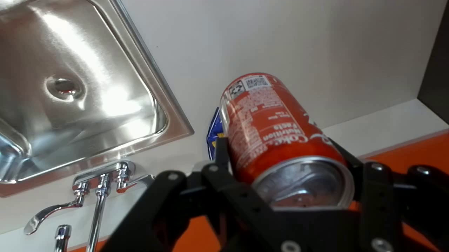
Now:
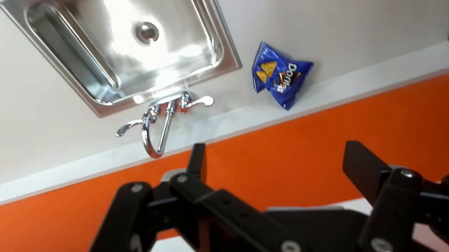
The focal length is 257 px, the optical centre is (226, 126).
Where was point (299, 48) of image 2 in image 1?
hidden
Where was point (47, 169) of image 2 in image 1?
out of view
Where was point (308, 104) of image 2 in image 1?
hidden
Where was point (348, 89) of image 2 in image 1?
hidden
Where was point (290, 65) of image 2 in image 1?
hidden
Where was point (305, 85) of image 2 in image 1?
hidden
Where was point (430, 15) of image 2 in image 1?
[402, 77]
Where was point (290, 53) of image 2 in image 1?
hidden
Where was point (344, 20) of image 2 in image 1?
[314, 83]
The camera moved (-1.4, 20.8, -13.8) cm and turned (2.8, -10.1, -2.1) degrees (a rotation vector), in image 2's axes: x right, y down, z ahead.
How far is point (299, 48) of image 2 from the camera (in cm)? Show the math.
Same point in image 1: hidden, so can't triangulate
Depth ≈ 68.2 cm
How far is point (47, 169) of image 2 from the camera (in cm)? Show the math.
Same point in image 1: out of view, so can't triangulate
Depth ≈ 96.9 cm
